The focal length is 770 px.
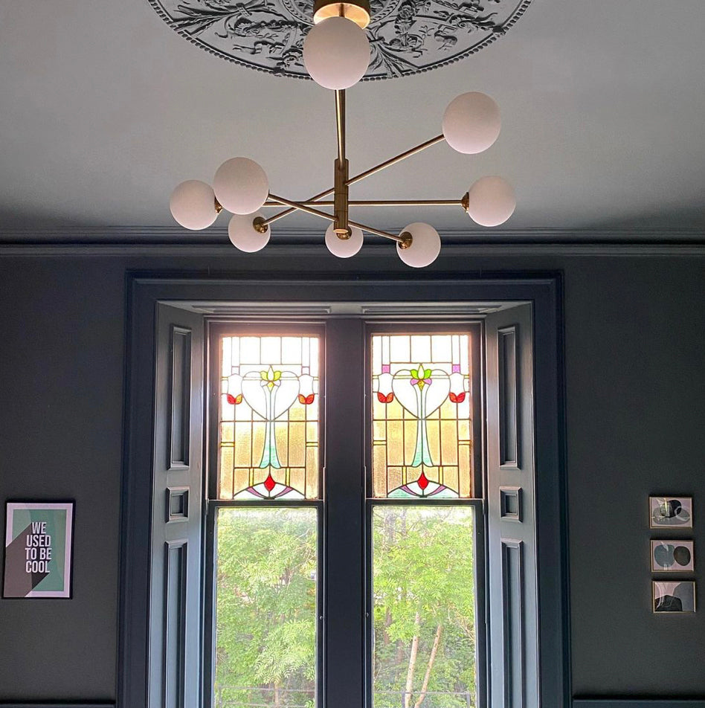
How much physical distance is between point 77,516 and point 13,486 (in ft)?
1.12

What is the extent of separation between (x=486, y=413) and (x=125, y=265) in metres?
2.02

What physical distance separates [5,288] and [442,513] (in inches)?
98.9

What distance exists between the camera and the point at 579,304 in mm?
3777

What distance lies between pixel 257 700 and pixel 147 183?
2695 mm

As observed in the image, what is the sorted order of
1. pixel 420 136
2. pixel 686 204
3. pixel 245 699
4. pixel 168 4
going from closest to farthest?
pixel 168 4, pixel 420 136, pixel 686 204, pixel 245 699

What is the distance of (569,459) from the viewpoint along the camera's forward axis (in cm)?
369

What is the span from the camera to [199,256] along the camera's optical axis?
3.80 meters

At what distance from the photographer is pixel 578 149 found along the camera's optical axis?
2760mm

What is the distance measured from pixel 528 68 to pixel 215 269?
6.74ft

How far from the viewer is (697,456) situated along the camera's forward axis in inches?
145

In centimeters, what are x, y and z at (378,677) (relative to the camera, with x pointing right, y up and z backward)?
(14, -170, -405)

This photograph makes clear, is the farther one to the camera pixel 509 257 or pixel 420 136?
pixel 509 257

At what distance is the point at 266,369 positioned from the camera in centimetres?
423

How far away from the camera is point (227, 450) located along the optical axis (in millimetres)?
4195

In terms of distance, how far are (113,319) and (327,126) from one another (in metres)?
1.71

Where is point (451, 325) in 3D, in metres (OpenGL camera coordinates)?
(0.55, 0.16, -4.24)

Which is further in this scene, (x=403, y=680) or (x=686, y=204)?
(x=403, y=680)

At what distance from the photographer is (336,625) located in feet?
12.9

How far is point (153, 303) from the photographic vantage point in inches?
149

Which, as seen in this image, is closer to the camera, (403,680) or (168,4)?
(168,4)

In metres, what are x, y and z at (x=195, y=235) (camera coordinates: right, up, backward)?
(-0.76, 0.58, -3.75)

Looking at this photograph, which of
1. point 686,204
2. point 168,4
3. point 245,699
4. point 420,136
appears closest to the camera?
point 168,4
